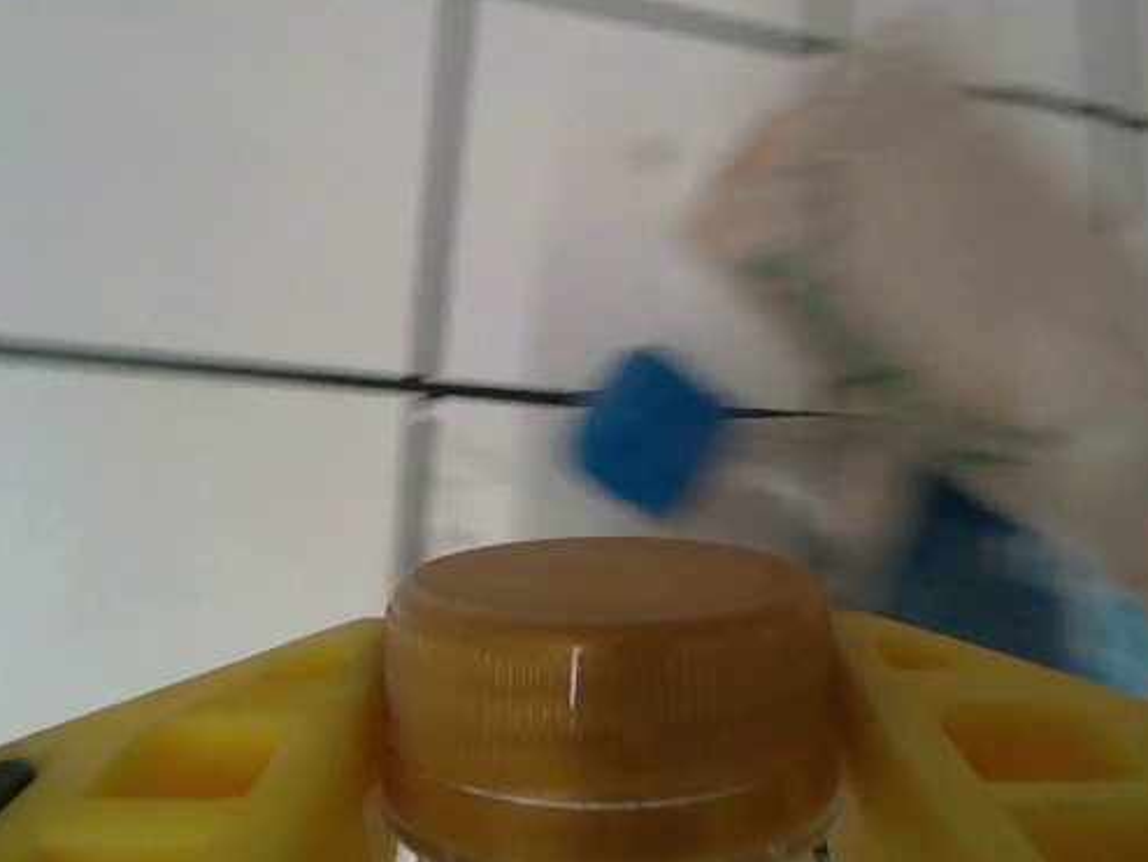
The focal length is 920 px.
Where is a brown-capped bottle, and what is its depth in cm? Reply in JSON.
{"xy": [610, 674], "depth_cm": 6.9}
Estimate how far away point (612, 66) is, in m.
0.23
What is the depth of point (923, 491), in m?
0.17
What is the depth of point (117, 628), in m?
0.18
